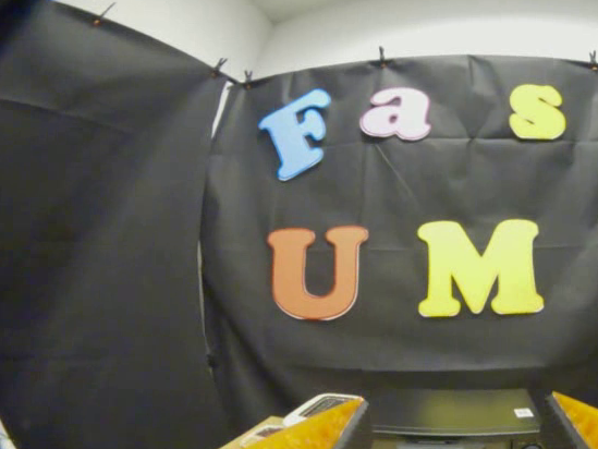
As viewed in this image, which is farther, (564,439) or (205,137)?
(205,137)

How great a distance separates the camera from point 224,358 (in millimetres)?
1091

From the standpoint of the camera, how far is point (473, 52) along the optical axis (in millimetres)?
1127

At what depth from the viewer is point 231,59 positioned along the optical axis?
4.967 feet

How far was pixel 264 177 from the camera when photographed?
49.65 inches

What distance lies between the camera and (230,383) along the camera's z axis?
1062 mm

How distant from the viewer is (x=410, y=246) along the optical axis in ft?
3.145

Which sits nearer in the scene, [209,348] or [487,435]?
[487,435]

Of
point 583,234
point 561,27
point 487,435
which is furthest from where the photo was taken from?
point 561,27

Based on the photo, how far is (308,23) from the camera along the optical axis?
164.3 centimetres

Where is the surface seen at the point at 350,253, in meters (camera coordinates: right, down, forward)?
(0.147, 0.095, 1.018)

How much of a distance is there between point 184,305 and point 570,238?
117.1cm

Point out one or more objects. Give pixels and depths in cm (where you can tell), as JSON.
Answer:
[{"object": "black cloth wall", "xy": [77, 249]}, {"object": "toaster oven", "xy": [454, 444], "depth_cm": 40.0}]

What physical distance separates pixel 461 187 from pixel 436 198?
0.276 ft

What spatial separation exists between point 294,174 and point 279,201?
0.111 meters

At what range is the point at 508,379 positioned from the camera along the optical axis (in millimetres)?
699

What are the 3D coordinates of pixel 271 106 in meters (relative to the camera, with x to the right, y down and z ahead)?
(-0.150, -0.531, 1.374)

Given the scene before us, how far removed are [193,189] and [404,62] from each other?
0.906 metres
